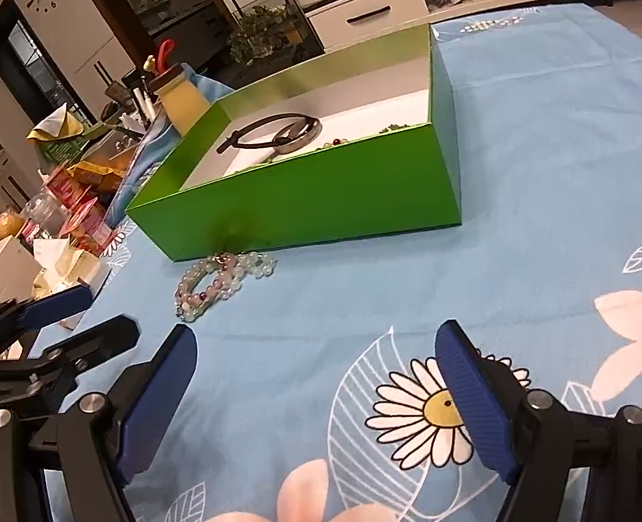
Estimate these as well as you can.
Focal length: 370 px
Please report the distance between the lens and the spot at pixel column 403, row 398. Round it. I'd say 16 cm.
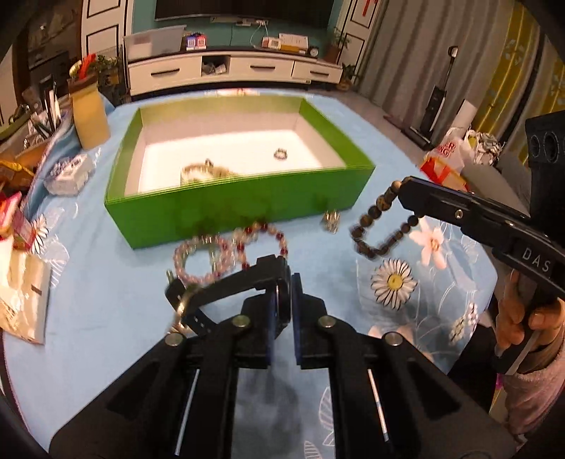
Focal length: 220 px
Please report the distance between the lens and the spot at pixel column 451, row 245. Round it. I'd say 28 cm.
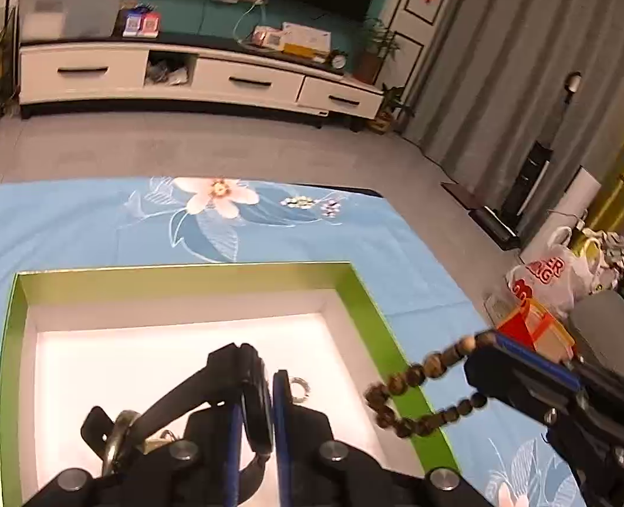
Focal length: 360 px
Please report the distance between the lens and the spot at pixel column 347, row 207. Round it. I'd say 55 cm.
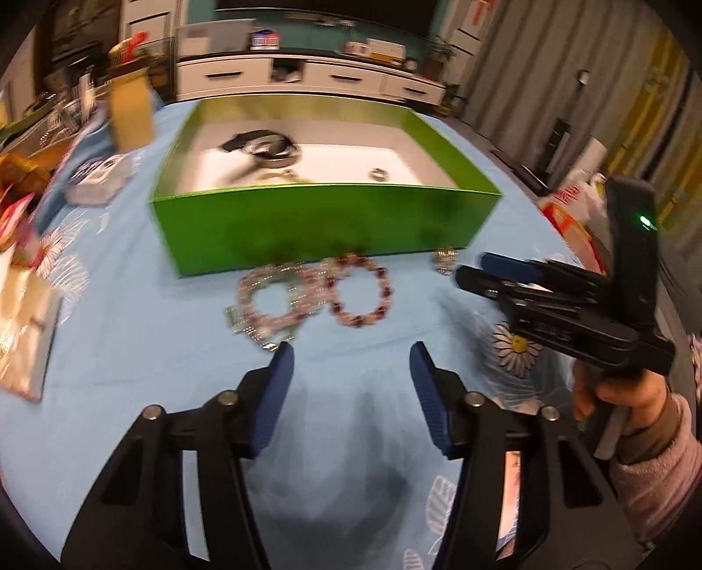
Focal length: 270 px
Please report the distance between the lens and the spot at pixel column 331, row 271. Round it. I'd say 20 cm.
